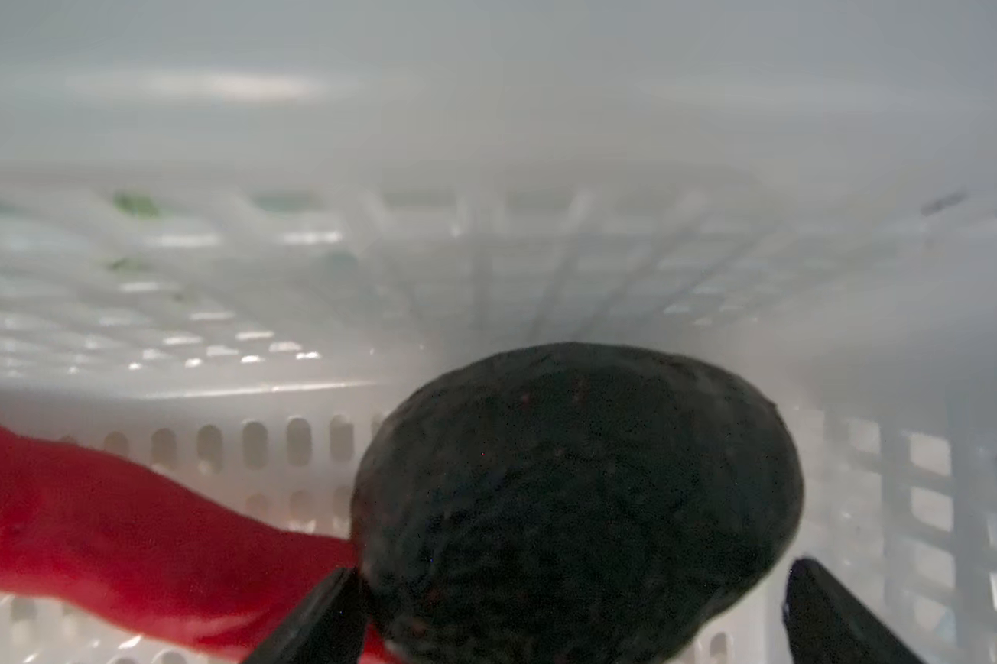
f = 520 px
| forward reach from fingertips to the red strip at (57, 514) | 12 mm |
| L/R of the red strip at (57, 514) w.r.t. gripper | Left |
